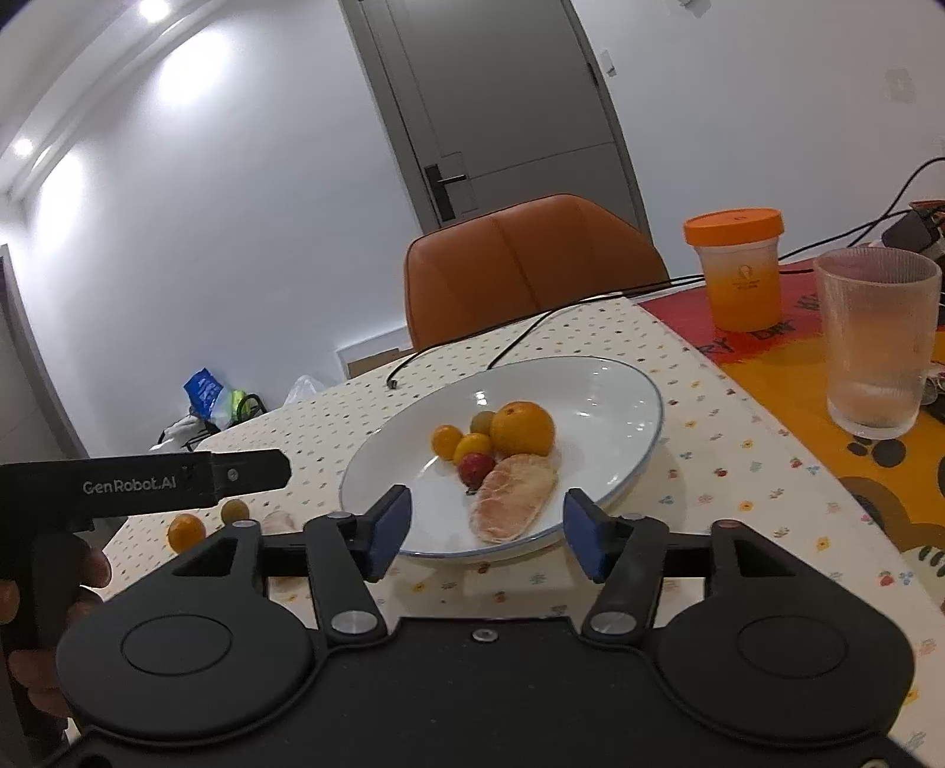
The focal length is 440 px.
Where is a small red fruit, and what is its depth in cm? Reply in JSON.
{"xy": [473, 468], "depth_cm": 26.7}
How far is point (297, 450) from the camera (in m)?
0.453
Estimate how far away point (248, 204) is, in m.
1.570
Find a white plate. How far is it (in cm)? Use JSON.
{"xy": [605, 406], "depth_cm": 29.1}
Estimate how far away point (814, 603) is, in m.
0.050
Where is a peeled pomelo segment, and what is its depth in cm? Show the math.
Pixel: (517, 489)
Endpoints: (484, 480), (538, 514)
Size in pixels = sqrt((538 - 484)**2 + (514 - 480)**2) = 64 px
Physical size ~ 3.5 cm
Distance = focal length * physical size / size in pixels = 440 * 3.5 / 64 = 24.1 cm
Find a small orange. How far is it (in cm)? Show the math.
Pixel: (523, 428)
Endpoints: (491, 428), (554, 428)
Size in pixels = 554 - 491 = 63 px
Physical size ~ 4.1 cm
Distance = focal length * physical size / size in pixels = 440 * 4.1 / 63 = 28.6 cm
